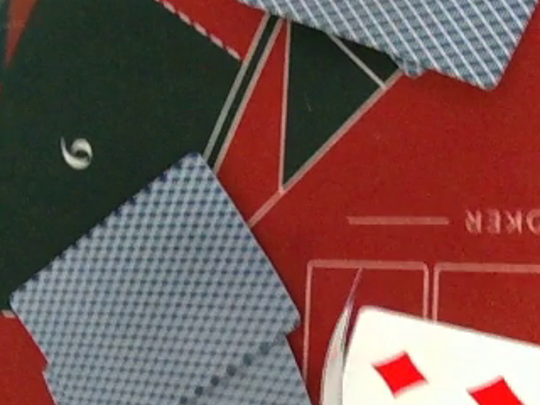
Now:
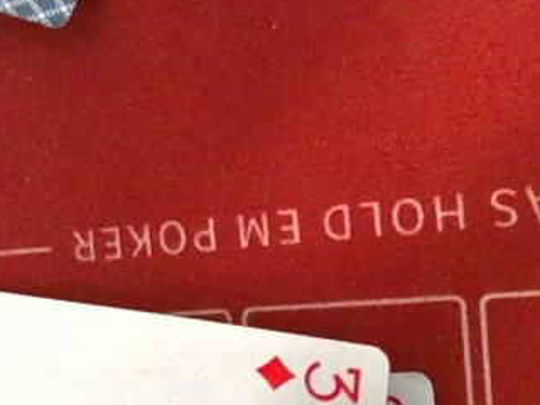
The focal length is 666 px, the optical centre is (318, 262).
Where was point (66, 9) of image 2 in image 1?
[495, 80]
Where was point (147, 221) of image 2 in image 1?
[520, 210]
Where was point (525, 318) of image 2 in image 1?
out of view
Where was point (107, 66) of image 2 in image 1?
[506, 115]
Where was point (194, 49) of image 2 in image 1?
out of view
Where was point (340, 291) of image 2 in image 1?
out of view
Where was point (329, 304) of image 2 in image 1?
out of view
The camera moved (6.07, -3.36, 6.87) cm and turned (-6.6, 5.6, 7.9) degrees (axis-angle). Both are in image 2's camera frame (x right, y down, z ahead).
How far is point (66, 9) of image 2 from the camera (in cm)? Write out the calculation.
Match in image 1: (495, 80)
Lens distortion: small
Corrected for the turn = (495, 80) rotated by (6.6, -5.6, -7.9) degrees = (400, -20)
Shift in x = 400 − 66 = 334 px
Pixels from centre = 400 − 318 = 82 px
Depth = (focal length × move right − pixels from centre × move ahead) / shift = (666 × 6.07 − 82 × 6.87) / 334 = (4042.62 − 563.34) / 334 = 3479.28 / 334 = 10.4 cm
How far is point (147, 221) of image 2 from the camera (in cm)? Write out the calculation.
Match in image 1: (520, 210)
Lens distortion: small
Corrected for the turn = (520, 210) rotated by (6.6, -5.6, -7.9) degrees = (440, 111)
Shift in x = 440 − 147 = 293 px
Pixels from centre = 440 − 318 = 122 px
Depth = (focal length × move right − pixels from centre × move ahead) / shift = (666 × 6.07 − 122 × 6.87) / 293 = (4042.62 − 838.14) / 293 = 3204.48 / 293 = 10.9 cm
